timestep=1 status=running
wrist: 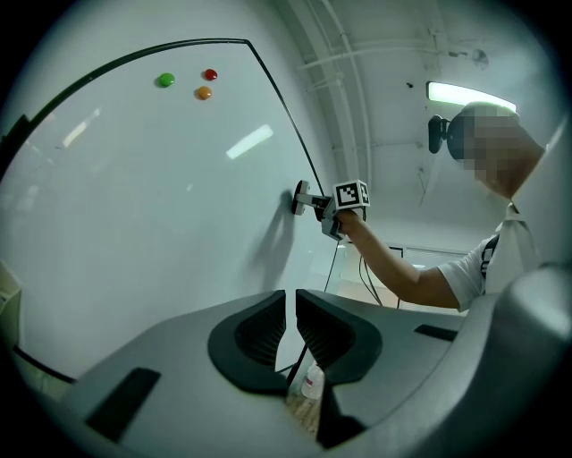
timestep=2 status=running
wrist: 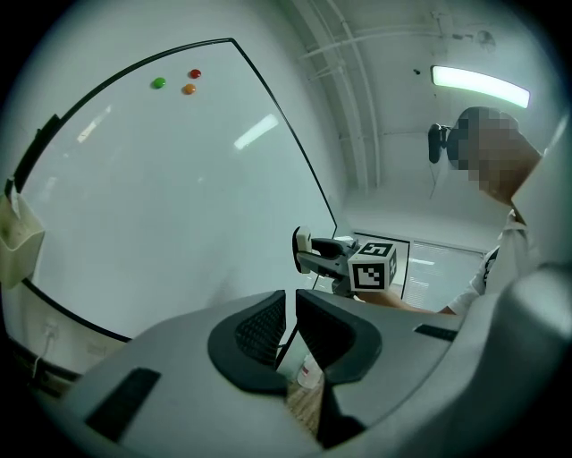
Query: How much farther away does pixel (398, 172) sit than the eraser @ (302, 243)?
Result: 164.3 cm
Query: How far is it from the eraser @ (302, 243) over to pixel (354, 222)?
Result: 233.3 cm
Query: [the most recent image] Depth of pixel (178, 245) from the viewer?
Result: 26.4 cm
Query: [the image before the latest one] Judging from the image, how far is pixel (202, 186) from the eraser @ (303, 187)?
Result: 27.7 cm
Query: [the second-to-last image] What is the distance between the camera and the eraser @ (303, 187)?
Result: 39.9 cm
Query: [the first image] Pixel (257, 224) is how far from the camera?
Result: 33.9 cm
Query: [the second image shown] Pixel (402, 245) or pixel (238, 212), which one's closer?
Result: pixel (238, 212)
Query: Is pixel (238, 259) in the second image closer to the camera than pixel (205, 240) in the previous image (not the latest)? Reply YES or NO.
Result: NO
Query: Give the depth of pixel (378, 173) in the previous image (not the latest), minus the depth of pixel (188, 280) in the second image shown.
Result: 181.9 cm
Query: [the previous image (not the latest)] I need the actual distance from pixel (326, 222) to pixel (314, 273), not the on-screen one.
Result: 39.3 cm
